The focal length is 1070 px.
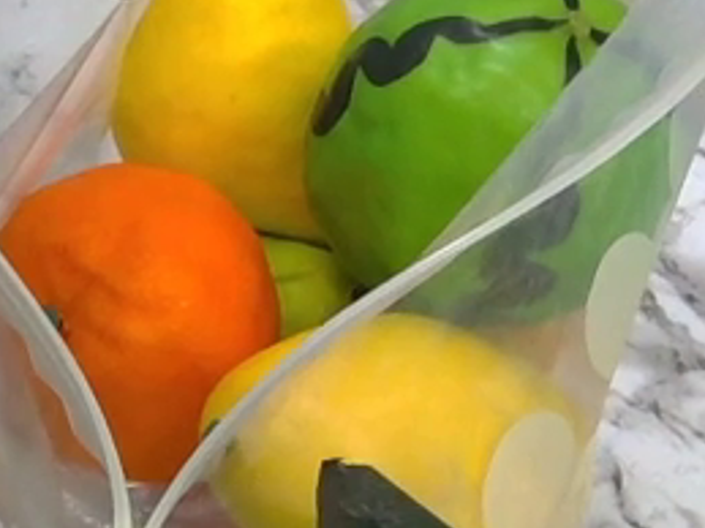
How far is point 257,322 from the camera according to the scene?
0.23 m

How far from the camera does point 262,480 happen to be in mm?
187

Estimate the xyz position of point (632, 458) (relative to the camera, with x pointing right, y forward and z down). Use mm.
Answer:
(87, 352, 62)

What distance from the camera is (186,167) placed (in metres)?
0.27

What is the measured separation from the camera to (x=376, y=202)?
0.23 metres

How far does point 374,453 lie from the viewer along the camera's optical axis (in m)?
0.19

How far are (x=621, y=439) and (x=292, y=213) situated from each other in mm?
151

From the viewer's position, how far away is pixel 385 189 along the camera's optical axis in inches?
8.87

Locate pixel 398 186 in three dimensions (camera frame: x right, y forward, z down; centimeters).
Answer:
(0.9, 22.3, -1.5)

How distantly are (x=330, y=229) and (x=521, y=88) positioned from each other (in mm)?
55

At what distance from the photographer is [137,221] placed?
22.5 centimetres

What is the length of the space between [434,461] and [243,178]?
0.10m

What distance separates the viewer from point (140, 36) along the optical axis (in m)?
0.28

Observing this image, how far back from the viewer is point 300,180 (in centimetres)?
26.5

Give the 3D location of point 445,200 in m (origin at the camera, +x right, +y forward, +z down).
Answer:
(0.017, 0.220, -0.012)
